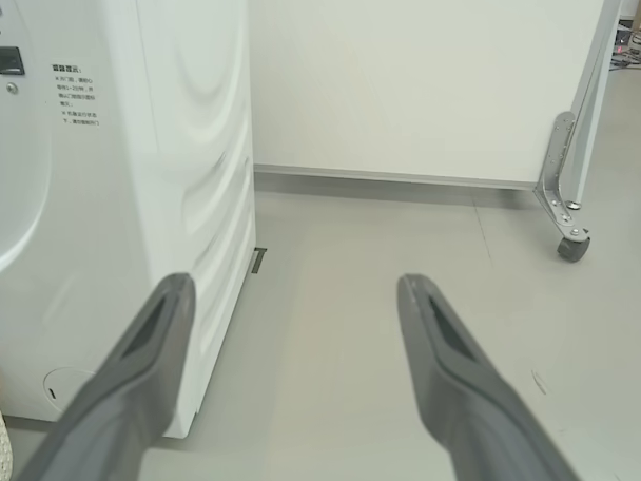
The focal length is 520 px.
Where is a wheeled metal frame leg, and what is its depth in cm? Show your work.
Position in the image: (559, 209)
Opposite edges: (553, 131), (567, 259)
Size in pixels = √((567 − 553)² + (259 − 131)²) = 129 px
Actual size ≈ 26.0 cm
Depth = focal length × actual size ÷ size in pixels = 520 × 26.0 ÷ 129 = 104.8 cm
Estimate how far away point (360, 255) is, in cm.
100.7
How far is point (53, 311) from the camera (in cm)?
53.1
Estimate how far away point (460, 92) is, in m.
0.984
